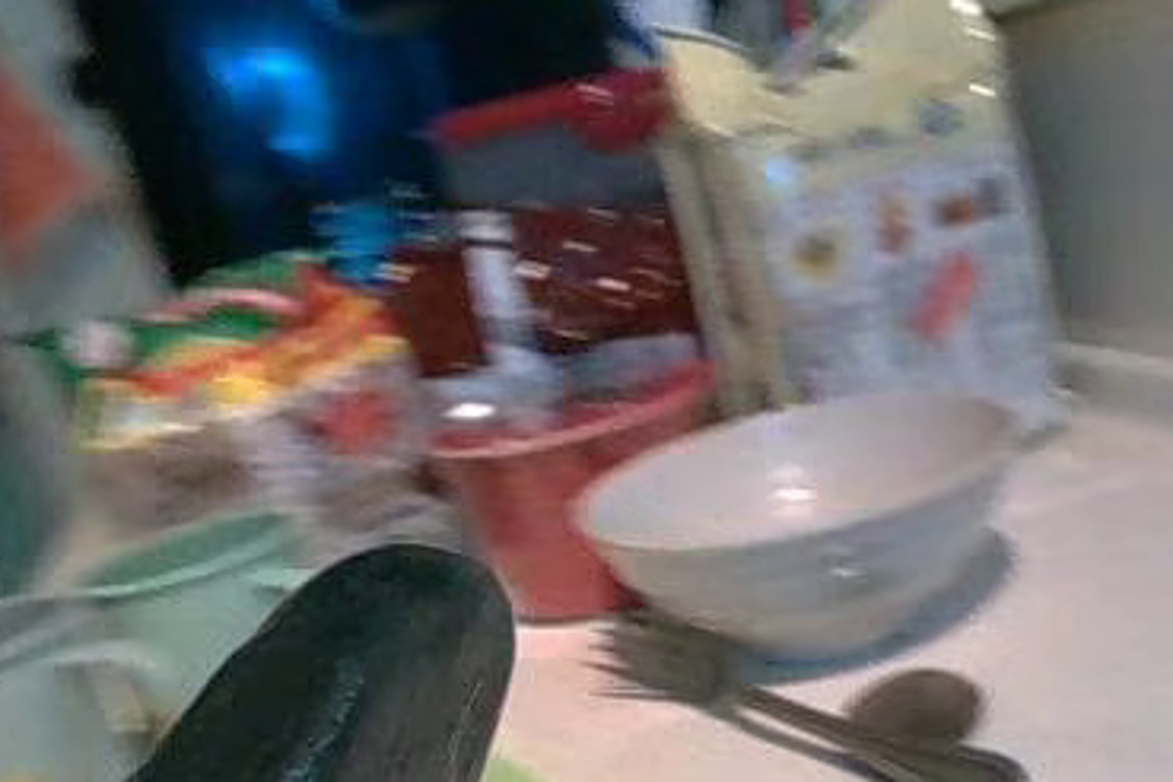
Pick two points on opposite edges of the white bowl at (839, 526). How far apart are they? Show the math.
Real size ≈ 12.4 cm
Endpoints: (615, 571), (995, 495)
Apparent size = √((995 − 615)² + (571 − 495)²) = 388 px
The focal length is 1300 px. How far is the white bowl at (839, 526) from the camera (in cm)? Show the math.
Depth = focal length × real size ÷ apparent size = 1300 × 12.4 ÷ 388 = 41.5 cm
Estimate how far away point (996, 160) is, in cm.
56.0
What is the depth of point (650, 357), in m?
0.594
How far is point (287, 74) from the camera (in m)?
0.706
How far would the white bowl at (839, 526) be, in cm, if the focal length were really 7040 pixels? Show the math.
Depth = focal length × real size ÷ apparent size = 7040 × 12.4 ÷ 388 = 225.0 cm
